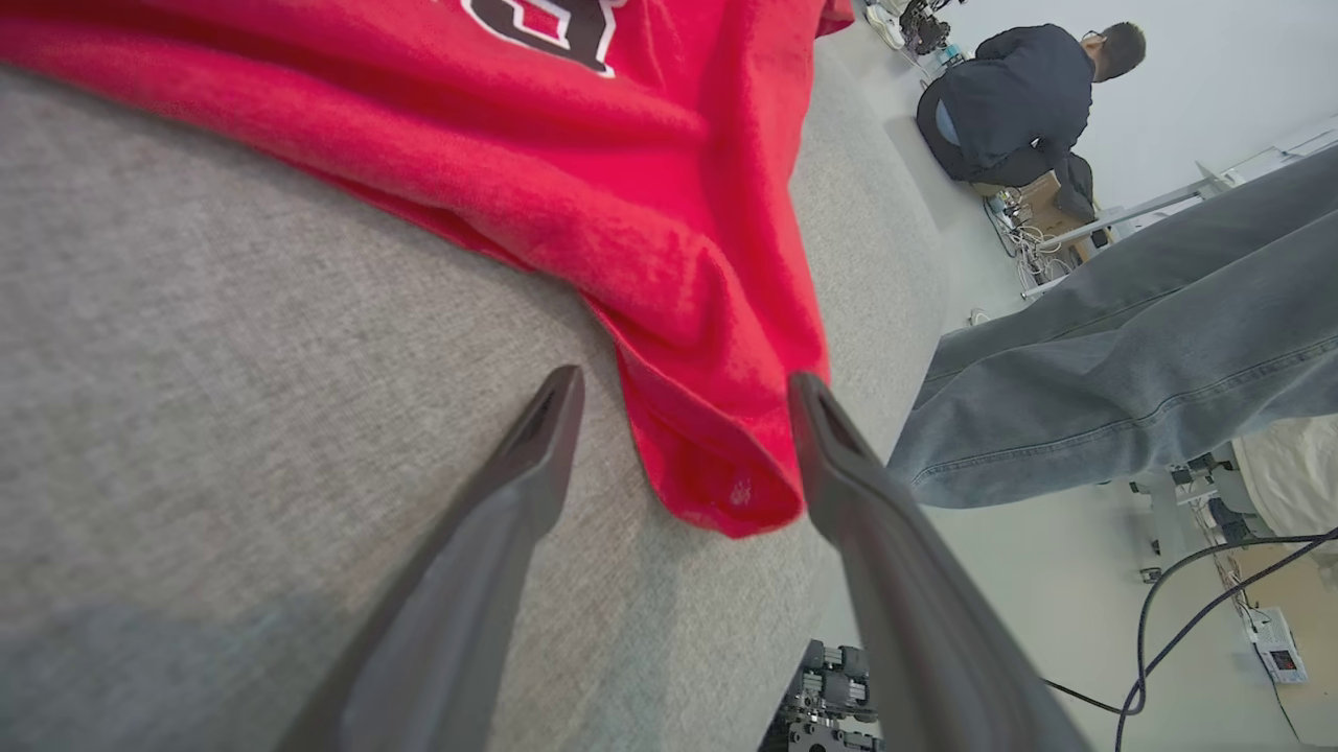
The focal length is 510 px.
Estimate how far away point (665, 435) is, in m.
0.121
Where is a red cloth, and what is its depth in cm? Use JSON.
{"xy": [364, 81], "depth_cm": 9.2}
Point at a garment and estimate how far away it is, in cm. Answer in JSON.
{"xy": [1173, 351], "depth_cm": 44.4}
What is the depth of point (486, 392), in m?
0.096
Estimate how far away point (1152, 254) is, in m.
0.505
